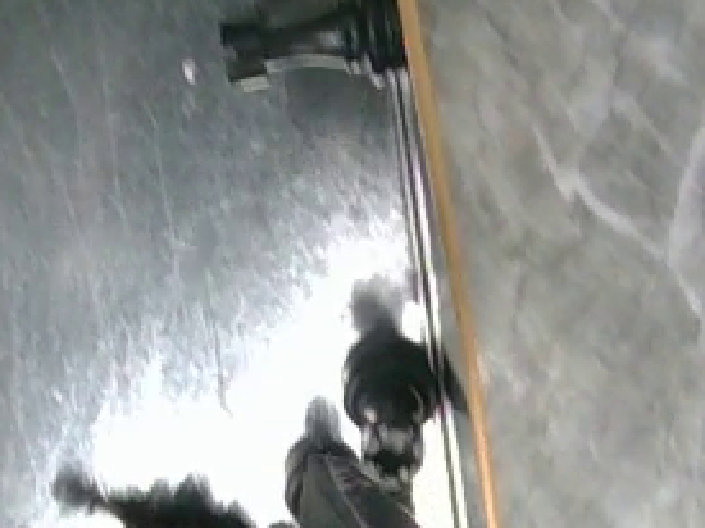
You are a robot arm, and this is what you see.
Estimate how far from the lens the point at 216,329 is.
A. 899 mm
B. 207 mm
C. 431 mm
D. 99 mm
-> B. 207 mm
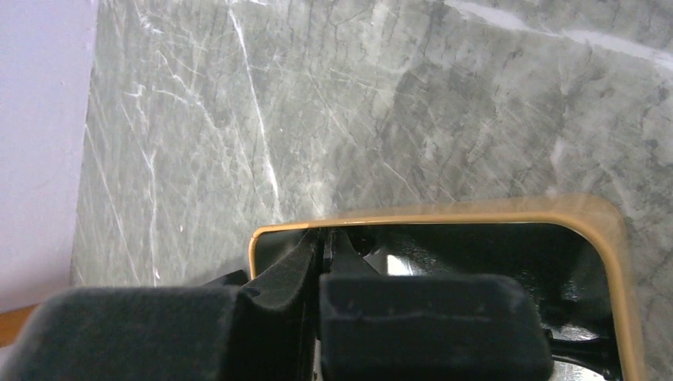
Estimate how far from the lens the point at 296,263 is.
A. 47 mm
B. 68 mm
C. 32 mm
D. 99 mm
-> D. 99 mm
